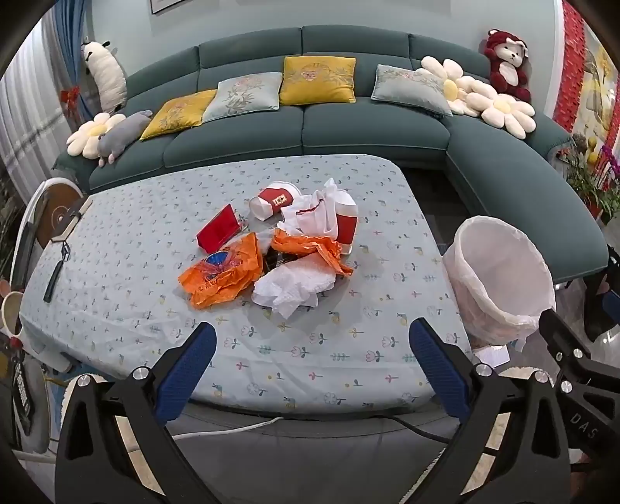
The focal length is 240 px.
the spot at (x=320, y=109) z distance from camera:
101.2 cm
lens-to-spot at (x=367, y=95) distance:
115.9 cm
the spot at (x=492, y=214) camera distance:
63.4 cm
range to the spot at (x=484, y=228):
40.4 cm
